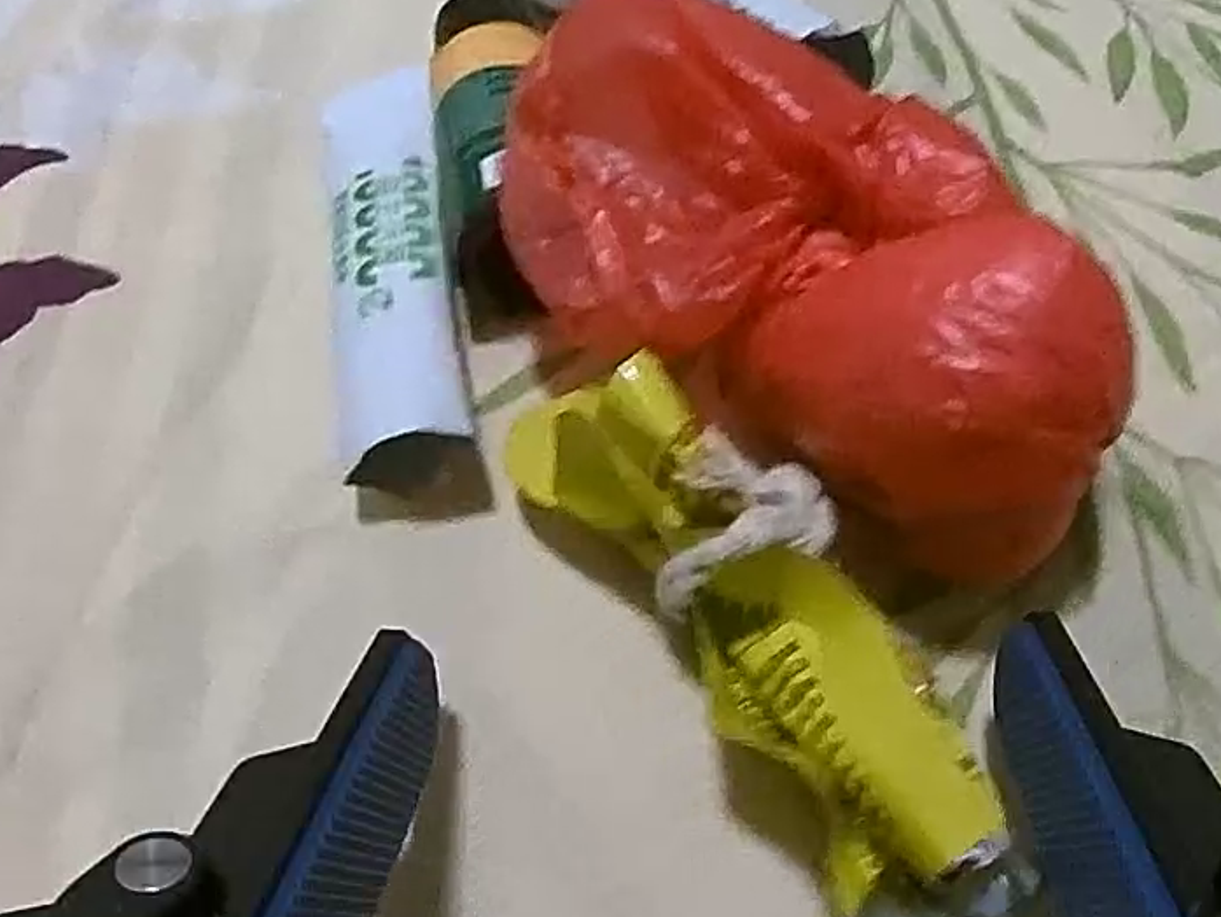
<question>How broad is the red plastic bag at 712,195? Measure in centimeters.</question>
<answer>About 4.6 centimeters across.</answer>
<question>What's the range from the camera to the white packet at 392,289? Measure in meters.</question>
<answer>0.152 meters.</answer>
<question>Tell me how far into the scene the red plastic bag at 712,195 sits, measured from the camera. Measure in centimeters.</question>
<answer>13.7 centimeters, roughly.</answer>
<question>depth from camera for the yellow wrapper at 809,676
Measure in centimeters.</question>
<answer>Roughly 11.2 centimeters from the viewpoint.</answer>
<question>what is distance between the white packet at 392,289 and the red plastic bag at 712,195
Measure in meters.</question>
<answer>Just about 0.050 meters.</answer>
